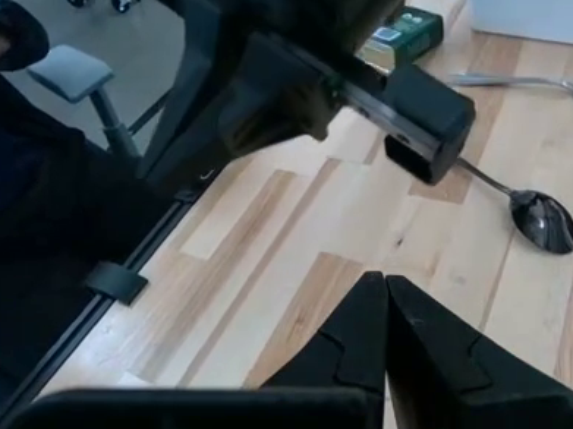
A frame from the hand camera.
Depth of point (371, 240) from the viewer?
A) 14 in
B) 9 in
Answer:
A) 14 in
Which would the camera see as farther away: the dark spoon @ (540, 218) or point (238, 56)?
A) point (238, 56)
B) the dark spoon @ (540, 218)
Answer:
B) the dark spoon @ (540, 218)
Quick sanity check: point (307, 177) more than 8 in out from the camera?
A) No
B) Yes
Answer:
B) Yes
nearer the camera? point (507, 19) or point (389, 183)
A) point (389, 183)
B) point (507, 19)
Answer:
A) point (389, 183)
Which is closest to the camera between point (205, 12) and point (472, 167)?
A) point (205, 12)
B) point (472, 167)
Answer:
A) point (205, 12)
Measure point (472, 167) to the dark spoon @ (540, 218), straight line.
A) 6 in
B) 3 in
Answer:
B) 3 in
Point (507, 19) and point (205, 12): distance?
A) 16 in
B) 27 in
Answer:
A) 16 in
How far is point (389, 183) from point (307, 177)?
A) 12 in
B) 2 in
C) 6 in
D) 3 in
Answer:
D) 3 in
